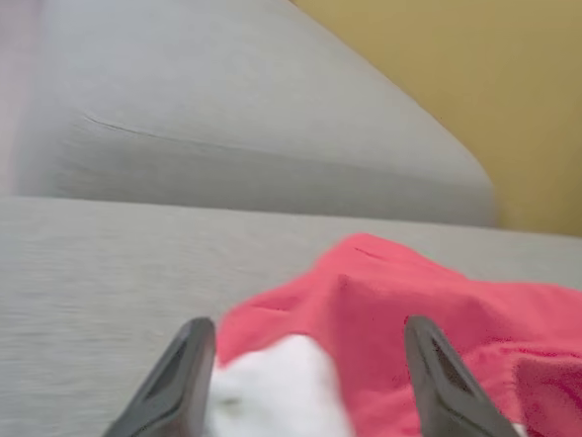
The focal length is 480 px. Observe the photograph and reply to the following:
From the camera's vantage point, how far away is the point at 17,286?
18.5 cm

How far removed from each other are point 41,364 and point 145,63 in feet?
1.419

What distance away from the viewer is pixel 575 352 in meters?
0.165

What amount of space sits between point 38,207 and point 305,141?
1.043 feet

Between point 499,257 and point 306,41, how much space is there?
0.624 meters

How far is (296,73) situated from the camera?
64.9cm

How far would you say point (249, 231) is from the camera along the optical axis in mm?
286

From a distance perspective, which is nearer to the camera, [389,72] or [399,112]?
[399,112]

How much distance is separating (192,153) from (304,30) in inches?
23.13

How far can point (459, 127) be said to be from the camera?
802 mm

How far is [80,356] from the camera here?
0.526 ft

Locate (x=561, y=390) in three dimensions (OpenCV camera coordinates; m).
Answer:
(0.096, 0.060, 0.160)

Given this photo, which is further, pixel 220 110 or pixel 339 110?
pixel 339 110

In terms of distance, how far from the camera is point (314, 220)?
338 millimetres

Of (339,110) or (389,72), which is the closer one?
(339,110)

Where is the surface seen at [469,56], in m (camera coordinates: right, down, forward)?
(0.288, -0.257, 0.811)

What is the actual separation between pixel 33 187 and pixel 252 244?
29.2 cm

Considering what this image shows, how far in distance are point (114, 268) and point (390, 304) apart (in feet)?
0.401

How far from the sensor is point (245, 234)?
0.282m

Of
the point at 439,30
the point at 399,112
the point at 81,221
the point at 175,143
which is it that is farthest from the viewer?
the point at 439,30

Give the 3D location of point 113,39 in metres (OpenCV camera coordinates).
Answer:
(-0.198, -0.198, 0.577)

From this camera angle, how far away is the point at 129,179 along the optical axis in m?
0.444

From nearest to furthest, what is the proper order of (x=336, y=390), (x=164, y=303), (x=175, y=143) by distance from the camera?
(x=336, y=390), (x=164, y=303), (x=175, y=143)
